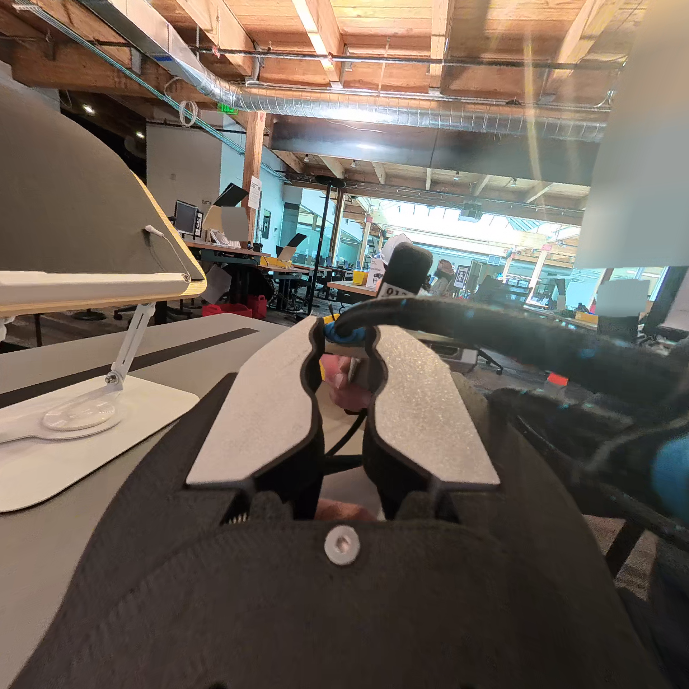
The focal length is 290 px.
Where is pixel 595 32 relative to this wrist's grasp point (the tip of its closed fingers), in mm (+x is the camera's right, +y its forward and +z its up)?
(2073, 2245, 2570)

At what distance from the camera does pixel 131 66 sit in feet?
13.858

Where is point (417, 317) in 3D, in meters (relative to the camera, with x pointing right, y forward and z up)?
(0.021, 0.083, 0.008)

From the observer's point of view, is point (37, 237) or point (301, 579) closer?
point (301, 579)

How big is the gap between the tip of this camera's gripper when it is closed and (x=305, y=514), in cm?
19.4

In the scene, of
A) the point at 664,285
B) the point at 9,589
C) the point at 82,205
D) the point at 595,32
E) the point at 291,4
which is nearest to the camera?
the point at 9,589

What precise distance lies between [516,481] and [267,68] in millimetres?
5507

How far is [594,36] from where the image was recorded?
7.935 ft

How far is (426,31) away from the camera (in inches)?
123.20

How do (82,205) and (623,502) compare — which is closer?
(623,502)

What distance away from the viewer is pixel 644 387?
0.061 metres

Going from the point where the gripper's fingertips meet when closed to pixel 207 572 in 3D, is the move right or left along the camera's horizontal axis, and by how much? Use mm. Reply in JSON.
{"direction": "left", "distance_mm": 22}

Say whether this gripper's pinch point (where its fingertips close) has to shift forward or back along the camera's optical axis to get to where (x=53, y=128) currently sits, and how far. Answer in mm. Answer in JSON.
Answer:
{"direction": "forward", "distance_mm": 213}

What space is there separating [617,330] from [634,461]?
2.662 metres

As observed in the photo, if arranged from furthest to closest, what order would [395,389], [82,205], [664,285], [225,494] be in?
1. [664,285]
2. [82,205]
3. [395,389]
4. [225,494]

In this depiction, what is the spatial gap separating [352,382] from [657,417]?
0.230 meters

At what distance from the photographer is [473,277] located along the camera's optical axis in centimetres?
303.0

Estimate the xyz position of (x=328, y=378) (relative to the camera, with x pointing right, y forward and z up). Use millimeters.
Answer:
(-16, 285, -33)

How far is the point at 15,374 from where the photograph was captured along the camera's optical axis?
0.408 m

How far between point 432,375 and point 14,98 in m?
0.569

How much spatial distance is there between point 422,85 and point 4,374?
4.810 m

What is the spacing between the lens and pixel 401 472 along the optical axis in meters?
0.067

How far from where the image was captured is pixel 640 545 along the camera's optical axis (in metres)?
1.189

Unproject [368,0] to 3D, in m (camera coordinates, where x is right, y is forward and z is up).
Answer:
(0.243, 2.899, 3.450)

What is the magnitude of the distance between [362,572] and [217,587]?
0.073 ft

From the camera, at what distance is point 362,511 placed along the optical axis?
273mm
